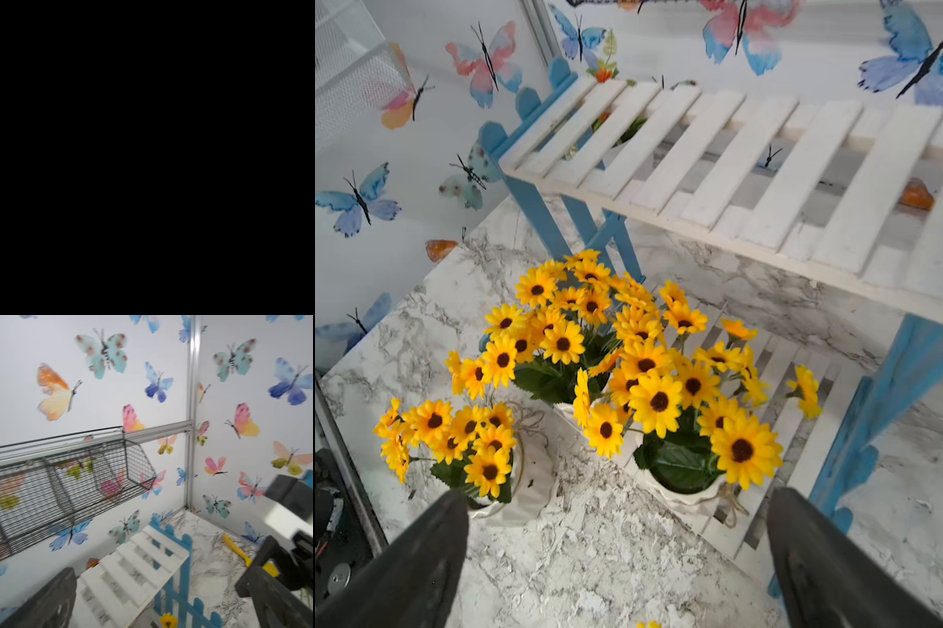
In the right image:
TCP correction for the top board @ x=785, y=180:
0.083 m right, 0.065 m up
